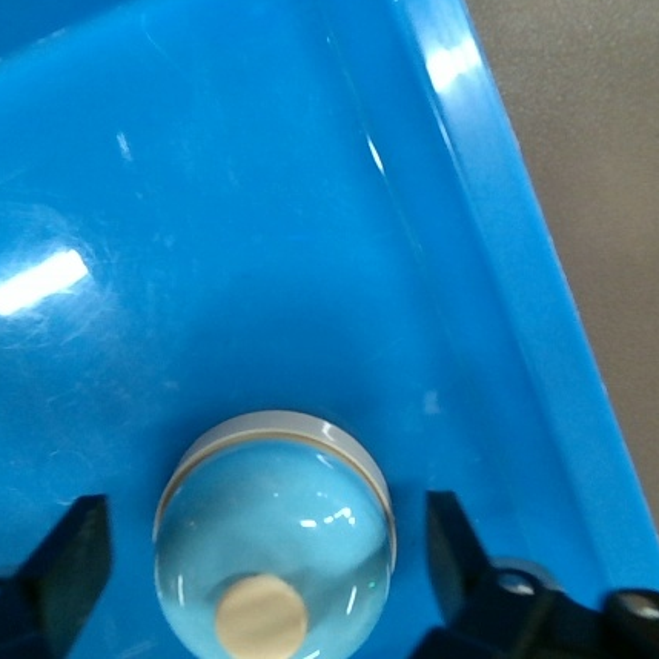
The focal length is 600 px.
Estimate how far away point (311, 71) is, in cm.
15.0
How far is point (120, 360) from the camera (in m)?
0.161
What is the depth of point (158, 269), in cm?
15.8
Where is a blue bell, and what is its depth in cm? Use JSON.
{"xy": [272, 538], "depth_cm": 12.7}
